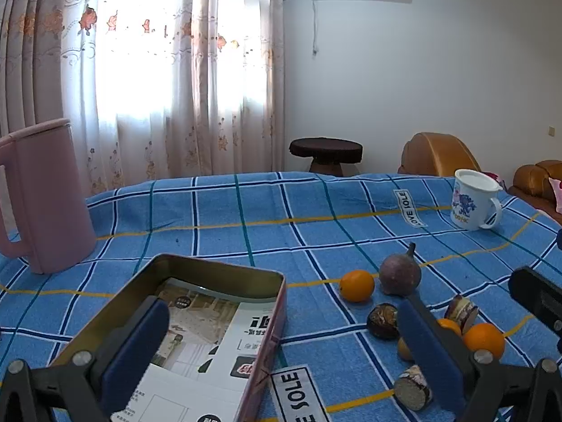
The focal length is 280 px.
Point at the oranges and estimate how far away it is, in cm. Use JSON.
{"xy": [356, 285], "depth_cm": 27.9}
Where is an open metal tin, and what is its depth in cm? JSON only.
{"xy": [181, 358], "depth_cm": 21.1}
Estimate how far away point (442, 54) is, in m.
1.84
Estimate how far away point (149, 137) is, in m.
1.15
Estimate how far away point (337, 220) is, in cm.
46.4
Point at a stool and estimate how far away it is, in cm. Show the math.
Position in the image: (325, 152)
Edges: (289, 152), (360, 160)
Size in pixels = √((360 − 289)² + (160 − 152)²) = 71 px
True size ≈ 57.4 cm
Depth = focal length × true size / size in pixels = 280 × 57.4 / 71 = 226.4 cm
